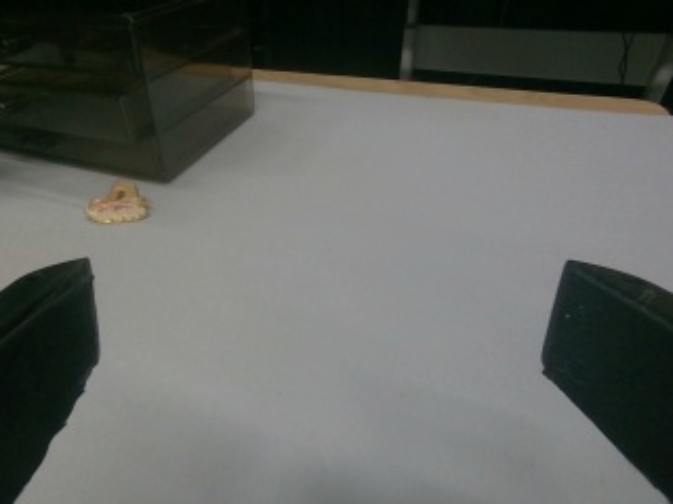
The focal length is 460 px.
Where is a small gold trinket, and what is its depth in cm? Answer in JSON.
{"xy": [123, 206], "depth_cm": 28.1}
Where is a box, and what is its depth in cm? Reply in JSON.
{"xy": [110, 87], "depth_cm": 28.4}
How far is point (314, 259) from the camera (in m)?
0.244
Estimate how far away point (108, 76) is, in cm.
28.0
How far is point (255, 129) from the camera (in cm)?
37.8
